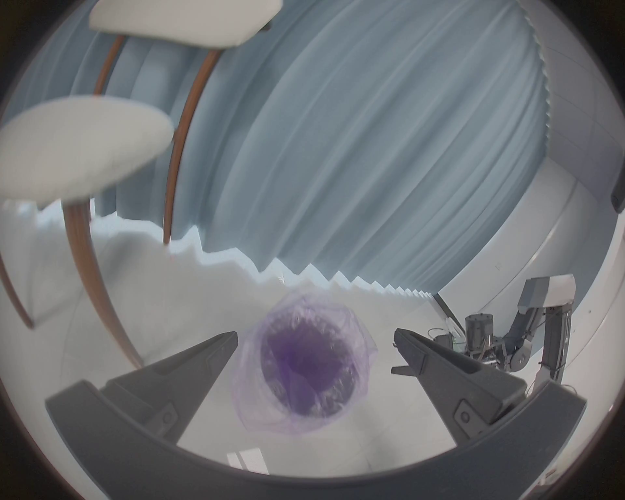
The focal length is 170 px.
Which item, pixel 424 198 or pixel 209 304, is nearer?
pixel 209 304

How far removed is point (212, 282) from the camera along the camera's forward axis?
52.6cm

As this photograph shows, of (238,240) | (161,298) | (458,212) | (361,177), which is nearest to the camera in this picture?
(161,298)

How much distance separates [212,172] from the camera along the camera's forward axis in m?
0.471

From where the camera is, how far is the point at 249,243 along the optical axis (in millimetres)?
646

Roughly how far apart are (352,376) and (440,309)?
2.263 metres

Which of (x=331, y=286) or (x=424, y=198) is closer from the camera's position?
(x=424, y=198)

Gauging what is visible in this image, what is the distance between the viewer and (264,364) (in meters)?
0.228

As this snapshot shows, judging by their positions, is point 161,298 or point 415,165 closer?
point 161,298

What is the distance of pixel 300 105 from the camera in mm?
368

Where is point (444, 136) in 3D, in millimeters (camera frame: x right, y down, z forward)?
(512, -444, 466)

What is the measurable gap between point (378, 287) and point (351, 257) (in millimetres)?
585

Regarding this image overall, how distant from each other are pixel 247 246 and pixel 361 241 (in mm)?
490

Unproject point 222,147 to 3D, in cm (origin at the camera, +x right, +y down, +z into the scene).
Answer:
(-27.5, -31.6, 42.9)

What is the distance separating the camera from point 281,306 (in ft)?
1.083

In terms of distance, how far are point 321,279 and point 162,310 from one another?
2.334 ft

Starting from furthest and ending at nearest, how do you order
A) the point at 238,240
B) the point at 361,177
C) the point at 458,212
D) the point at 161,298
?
the point at 458,212 > the point at 238,240 > the point at 361,177 > the point at 161,298

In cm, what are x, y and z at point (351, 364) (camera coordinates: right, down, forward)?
(8.2, 23.7, 30.8)

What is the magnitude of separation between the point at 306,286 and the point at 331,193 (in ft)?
1.440

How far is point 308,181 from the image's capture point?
48.0cm

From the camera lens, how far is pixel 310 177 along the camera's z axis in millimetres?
475

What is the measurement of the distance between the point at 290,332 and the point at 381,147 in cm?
58.5

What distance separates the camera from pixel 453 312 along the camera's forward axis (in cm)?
168.7
